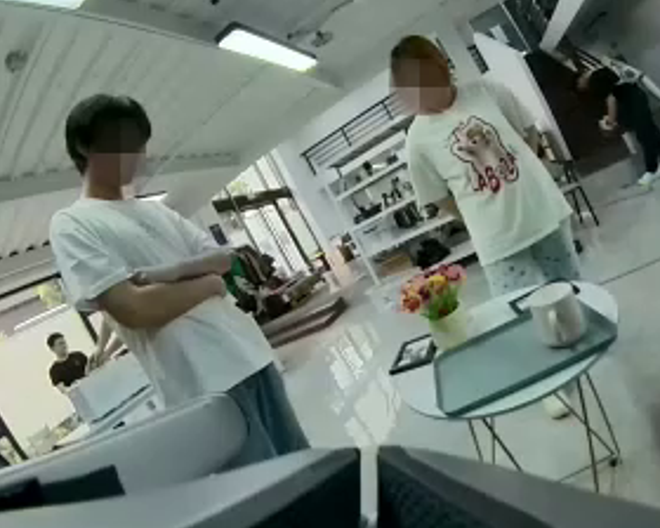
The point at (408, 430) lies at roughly one hundred sixty-four centimetres from the camera.
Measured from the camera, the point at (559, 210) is one hundred ten centimetres away.
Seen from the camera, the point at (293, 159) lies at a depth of five hundred forty centimetres.
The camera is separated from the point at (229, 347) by eighty-eight centimetres.
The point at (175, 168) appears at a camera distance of four hundred sixteen centimetres.
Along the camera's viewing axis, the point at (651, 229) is one hundred ninety-eight centimetres out.
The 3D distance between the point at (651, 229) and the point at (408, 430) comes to two hundred twenty-two centimetres.
